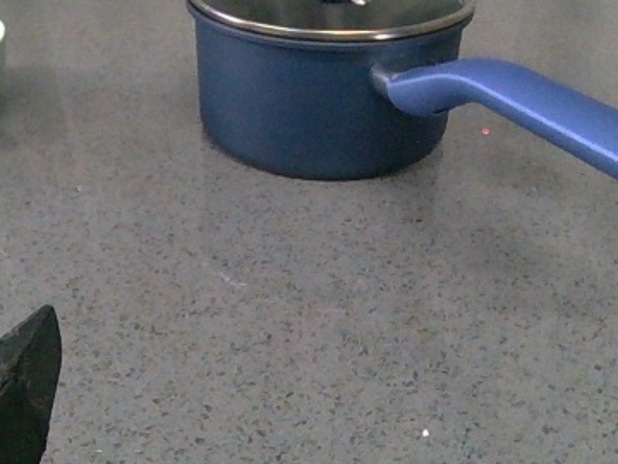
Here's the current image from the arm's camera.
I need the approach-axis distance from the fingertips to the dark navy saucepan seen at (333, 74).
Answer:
Approx. 257 mm.
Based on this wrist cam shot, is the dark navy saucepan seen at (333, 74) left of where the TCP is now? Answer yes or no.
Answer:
no
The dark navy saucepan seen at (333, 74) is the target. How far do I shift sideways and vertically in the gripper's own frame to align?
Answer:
23 mm to the right, 64 mm down.
